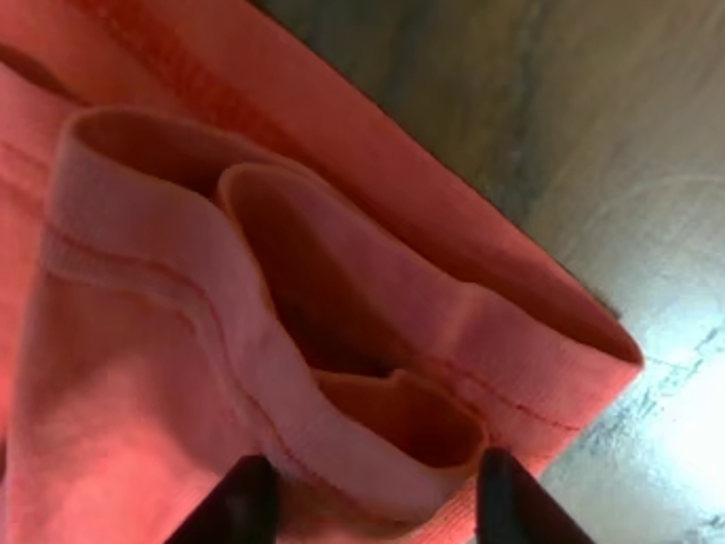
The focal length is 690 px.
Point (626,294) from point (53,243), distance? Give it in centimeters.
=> ~8.7 centimeters
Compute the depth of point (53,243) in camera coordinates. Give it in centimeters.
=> ~10.4 centimeters
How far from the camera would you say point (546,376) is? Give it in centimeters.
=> ~10.3 centimeters
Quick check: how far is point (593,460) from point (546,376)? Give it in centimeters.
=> ~2.1 centimeters
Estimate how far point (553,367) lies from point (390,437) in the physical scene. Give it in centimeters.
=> ~2.6 centimeters
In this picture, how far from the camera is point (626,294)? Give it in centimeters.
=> ~10.4 centimeters
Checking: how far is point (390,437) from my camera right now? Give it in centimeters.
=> ~10.2 centimeters
